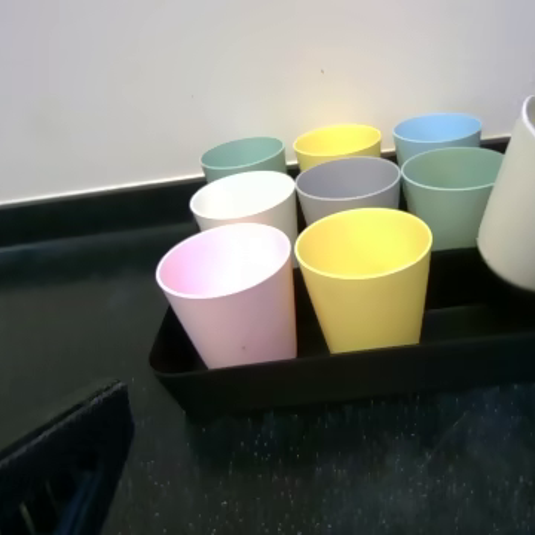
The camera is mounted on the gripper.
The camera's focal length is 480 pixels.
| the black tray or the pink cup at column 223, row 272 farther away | the pink cup |
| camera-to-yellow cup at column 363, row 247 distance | 0.295 m |
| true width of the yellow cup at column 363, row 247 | 0.062 m |
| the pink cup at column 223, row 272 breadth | 0.064 m |
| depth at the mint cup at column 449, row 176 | 0.357 m |
